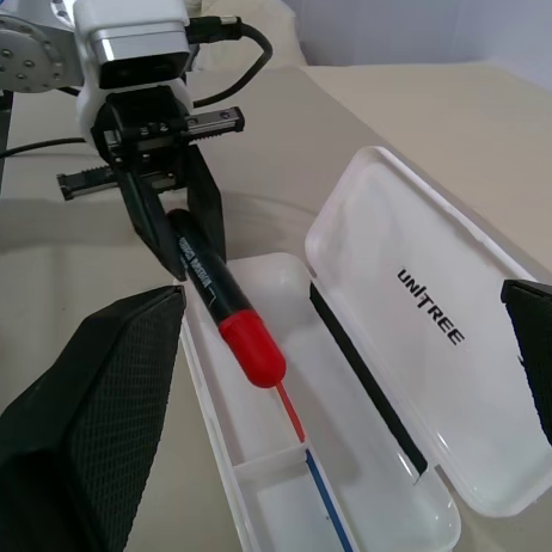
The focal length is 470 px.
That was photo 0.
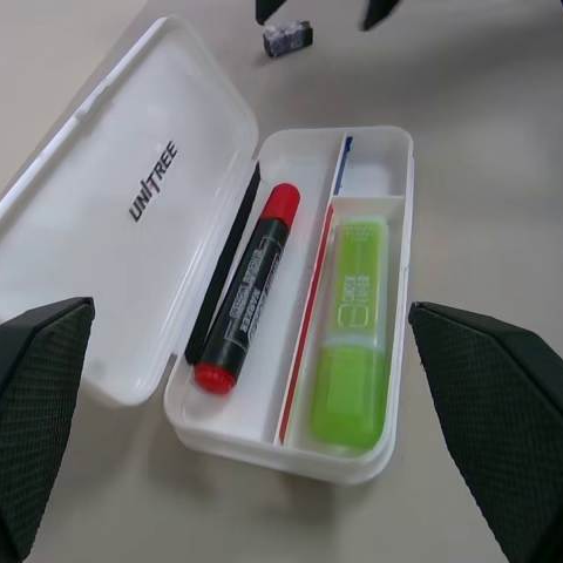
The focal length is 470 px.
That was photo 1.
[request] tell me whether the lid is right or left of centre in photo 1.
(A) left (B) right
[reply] A
